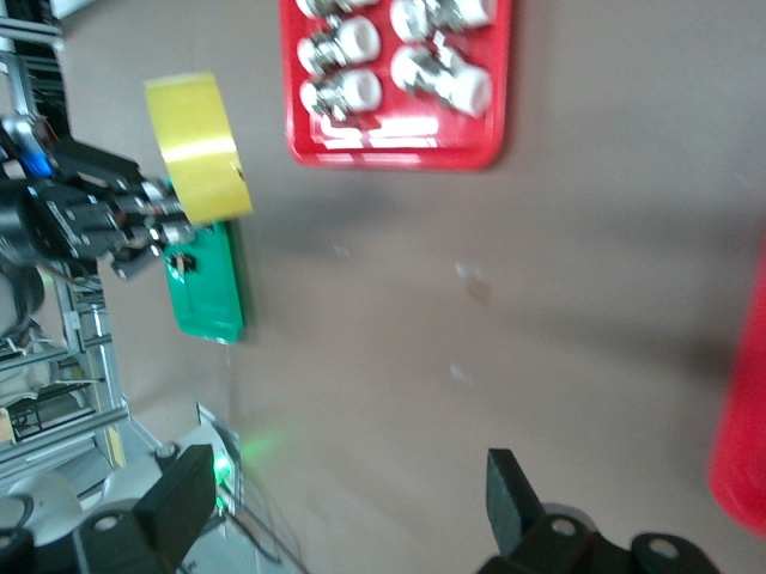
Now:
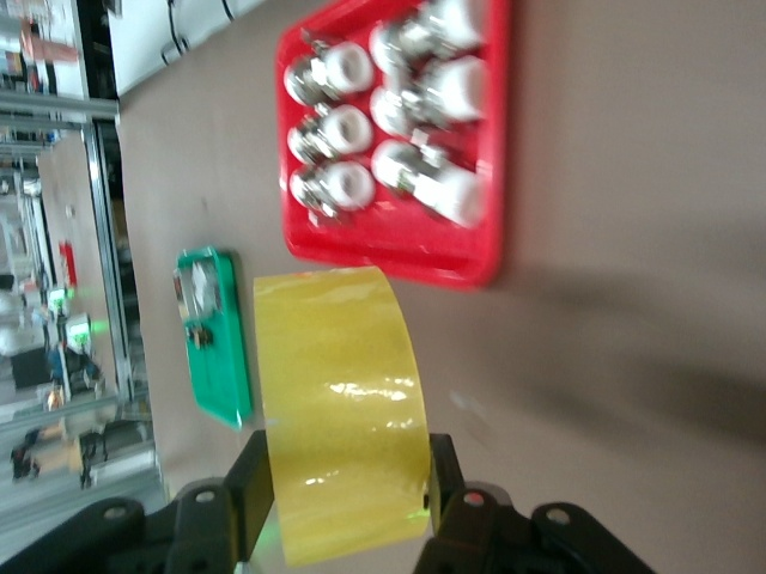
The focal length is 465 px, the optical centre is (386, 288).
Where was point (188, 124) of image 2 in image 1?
[161, 48]
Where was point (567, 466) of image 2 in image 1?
[553, 303]
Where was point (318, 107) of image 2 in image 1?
[330, 18]
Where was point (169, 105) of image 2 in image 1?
[133, 28]
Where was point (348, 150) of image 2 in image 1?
[361, 58]
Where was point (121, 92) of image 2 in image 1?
[62, 14]
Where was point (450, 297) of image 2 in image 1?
[454, 183]
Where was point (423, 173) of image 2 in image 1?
[442, 70]
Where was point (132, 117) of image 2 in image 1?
[80, 42]
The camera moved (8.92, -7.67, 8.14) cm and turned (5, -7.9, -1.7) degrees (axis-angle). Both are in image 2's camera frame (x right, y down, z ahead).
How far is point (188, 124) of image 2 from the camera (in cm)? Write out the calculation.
In image 1: (161, 48)
Lens distortion: small
Corrected for the turn = (161, 48) rotated by (-5, 7.9, 1.7) degrees = (248, 103)
Parallax in x = 248 - 188 = 60 px
Pixels from centre = 248 - 386 = -138 px
Depth = (focal length * move right - pixels from centre * move ahead) / parallax = (465 * 8.92 - (-138) * 8.14) / 60 = (4147.8 - (-1123.32)) / 60 = 5271.12 / 60 = 87.9 cm
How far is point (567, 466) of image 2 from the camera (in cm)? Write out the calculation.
In image 1: (553, 303)
Lens distortion: small
Corrected for the turn = (553, 303) rotated by (-5, 7.9, 1.7) degrees = (630, 352)
Parallax in y = 352 - 466 = -114 px
Pixels from centre = 352 - 288 = 64 px
Depth = (focal length * move down - pixels from centre * move ahead) / parallax = (465 * (-7.67) - 64 * 8.14) / (-114) = (-3566.55 - 520.96) / (-114) = -4087.51 / (-114) = 35.9 cm
